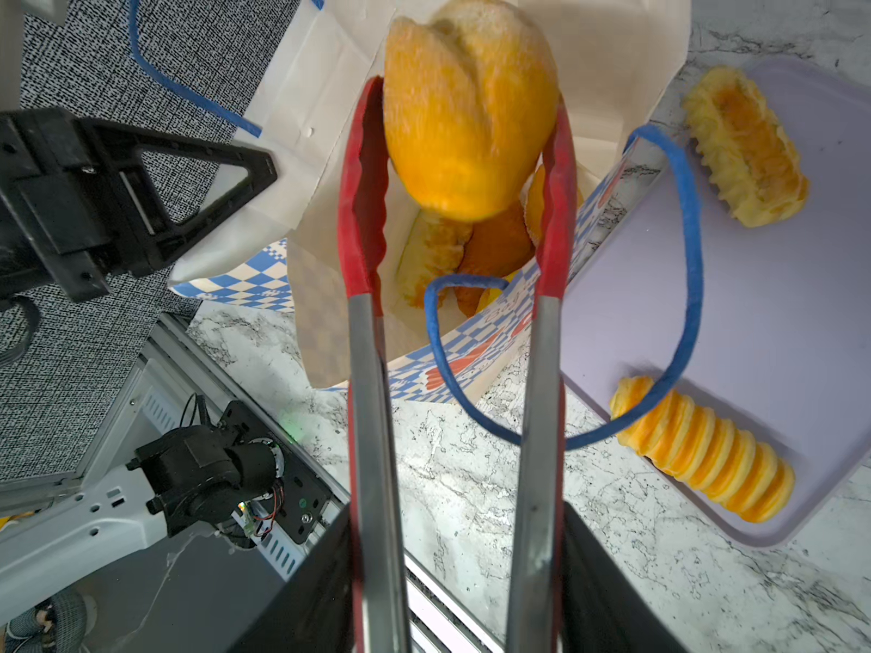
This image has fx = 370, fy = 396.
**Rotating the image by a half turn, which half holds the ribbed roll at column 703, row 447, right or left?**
Left

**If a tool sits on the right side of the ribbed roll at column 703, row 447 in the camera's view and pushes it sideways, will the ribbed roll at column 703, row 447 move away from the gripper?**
No

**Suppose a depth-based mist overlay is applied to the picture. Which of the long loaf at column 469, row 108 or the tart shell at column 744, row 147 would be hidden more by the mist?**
The tart shell

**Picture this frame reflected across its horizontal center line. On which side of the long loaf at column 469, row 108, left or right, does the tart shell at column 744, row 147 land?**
Right

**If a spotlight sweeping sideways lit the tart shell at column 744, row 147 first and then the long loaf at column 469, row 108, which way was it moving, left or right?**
Left

